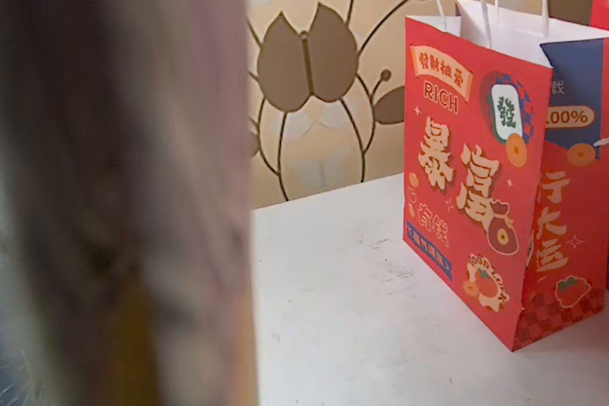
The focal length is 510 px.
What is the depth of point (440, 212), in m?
0.570
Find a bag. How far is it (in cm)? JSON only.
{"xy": [509, 76], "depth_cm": 40.5}
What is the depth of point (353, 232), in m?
0.710
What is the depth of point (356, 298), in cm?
60.5
